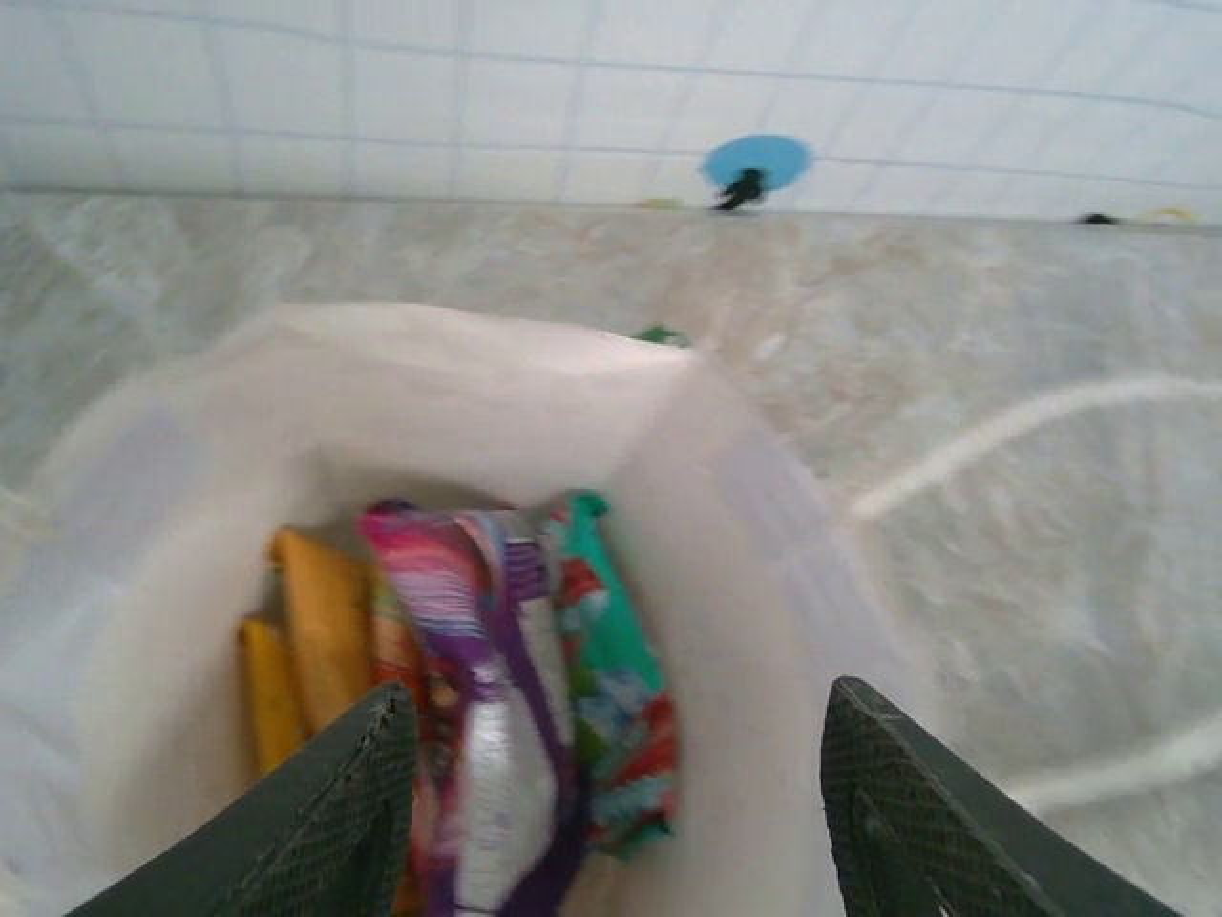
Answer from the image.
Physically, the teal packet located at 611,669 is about 14.3 centimetres in length.
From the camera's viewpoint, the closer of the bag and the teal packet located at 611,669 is the bag.
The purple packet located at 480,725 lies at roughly 23.0 centimetres from the camera.
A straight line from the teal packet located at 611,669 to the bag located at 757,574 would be 10.0 centimetres long.
